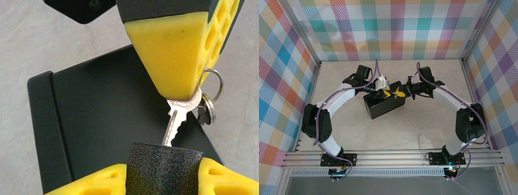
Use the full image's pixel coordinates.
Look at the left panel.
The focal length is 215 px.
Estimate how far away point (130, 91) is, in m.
0.130
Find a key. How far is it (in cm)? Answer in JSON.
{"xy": [173, 125], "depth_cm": 10.0}
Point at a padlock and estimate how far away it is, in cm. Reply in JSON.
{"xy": [162, 172], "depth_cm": 8.3}
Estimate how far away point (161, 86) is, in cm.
10.1
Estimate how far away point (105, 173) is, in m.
0.078
